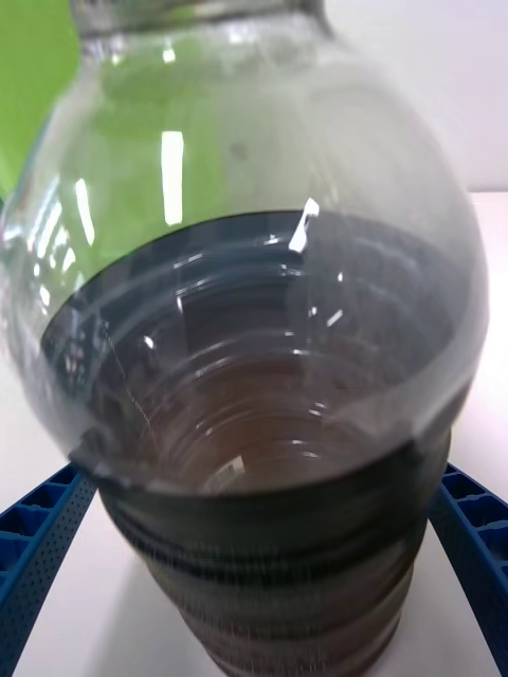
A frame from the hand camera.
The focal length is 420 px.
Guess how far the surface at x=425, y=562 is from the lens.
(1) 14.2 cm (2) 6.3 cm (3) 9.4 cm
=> 1
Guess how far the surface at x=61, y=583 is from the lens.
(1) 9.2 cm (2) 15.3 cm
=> 2
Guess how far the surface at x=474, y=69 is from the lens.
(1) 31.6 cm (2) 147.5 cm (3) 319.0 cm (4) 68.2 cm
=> 1
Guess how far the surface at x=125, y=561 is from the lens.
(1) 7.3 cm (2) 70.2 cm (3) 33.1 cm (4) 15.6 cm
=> 4
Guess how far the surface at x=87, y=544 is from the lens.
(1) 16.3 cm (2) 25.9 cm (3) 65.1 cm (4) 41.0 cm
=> 1
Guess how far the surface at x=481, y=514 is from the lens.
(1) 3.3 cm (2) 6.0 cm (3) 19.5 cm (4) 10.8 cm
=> 4
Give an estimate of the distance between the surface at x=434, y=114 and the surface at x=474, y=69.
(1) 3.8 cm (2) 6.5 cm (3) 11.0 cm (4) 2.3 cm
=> 1
